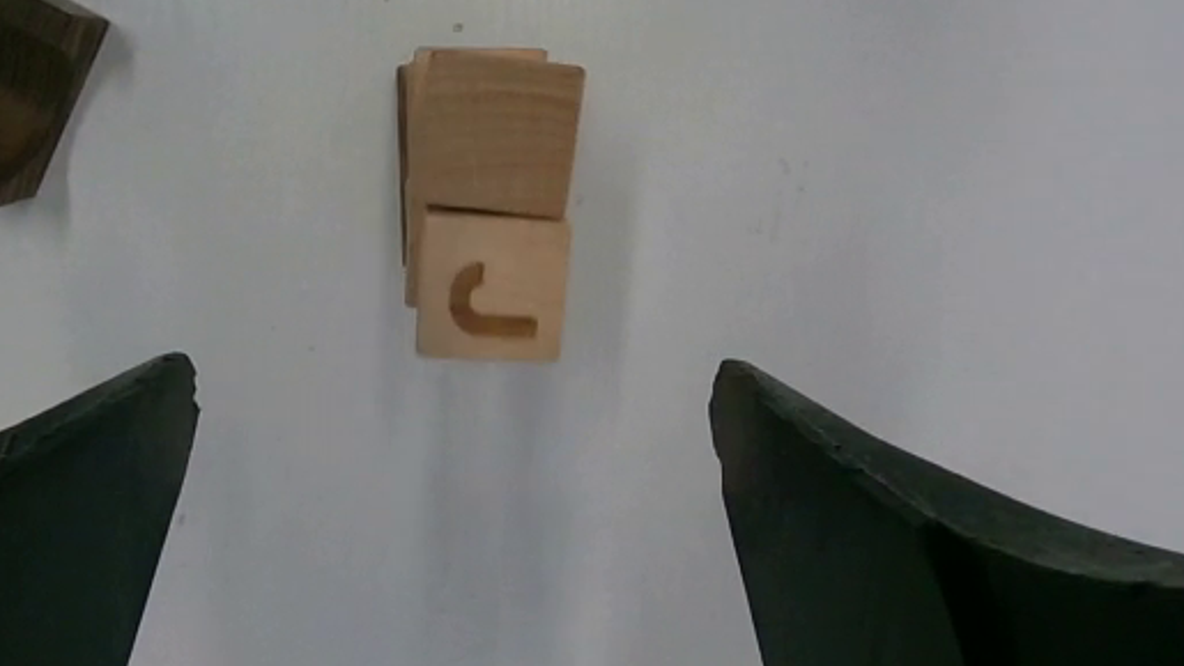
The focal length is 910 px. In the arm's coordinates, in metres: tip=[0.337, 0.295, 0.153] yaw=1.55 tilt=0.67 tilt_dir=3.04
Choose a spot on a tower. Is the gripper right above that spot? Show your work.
Tower: pixel (495, 191)
Going straight down, the gripper lands at: (447, 324)
Offset right in the image ≈ 0.009 m
Offset up in the image ≈ 0.026 m
Image right, in the arm's axes = (cos(yaw), sin(yaw)) = (cos(1.55), sin(1.55)) = (0.021, 1.000)
Image up, in the arm's axes = (-sin(yaw), cos(yaw)) = (-1.000, 0.021)
Move = offset right · image right + offset up · image up = 0.009 · (0.021, 1.000) + 0.026 · (-1.000, 0.021) = (-0.026, 0.010) m
New position = tip + move = (0.337, 0.295) + (-0.026, 0.010) = (0.311, 0.305) m
Length of the move = √((-0.026)² + 0.010²) = 0.028 m
Lined up (within 0.02 m)? 0.028 ≥ 0.02, so no
